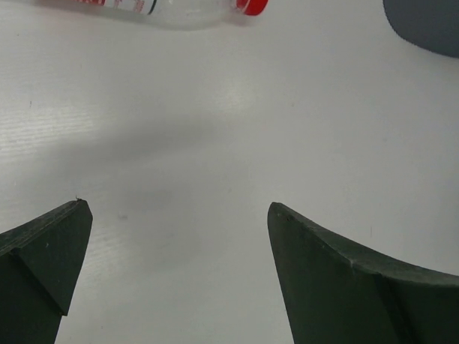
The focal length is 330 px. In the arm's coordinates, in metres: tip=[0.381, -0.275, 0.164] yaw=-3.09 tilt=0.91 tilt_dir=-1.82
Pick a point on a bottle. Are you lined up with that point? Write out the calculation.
Bottle: at (184, 7)
Spot straight below the gripper: (125, 182)
Gap right in the picture ≈ 0.054 m
Gap up in the picture ≈ 0.161 m
Picture right, in the arm's axes = (cos(yaw), sin(yaw)) = (cos(-3.09), sin(-3.09)) = (-0.999, -0.052)
Picture up, in the arm's axes = (-sin(yaw), cos(yaw)) = (0.052, -0.999)
Move = gap right * picture right + gap up * picture up = 0.054 * (-0.999, -0.052) + 0.161 * (0.052, -0.999) = (-0.046, -0.164) m
Target = tip + move = (0.381, -0.275) + (-0.046, -0.164) = (0.335, -0.439) m
Length of the move = sqrt((-0.046)^2 + (-0.164)^2) = 0.170 m
Lined up (within 0.02 m)? 0.170 >= 0.02, so no
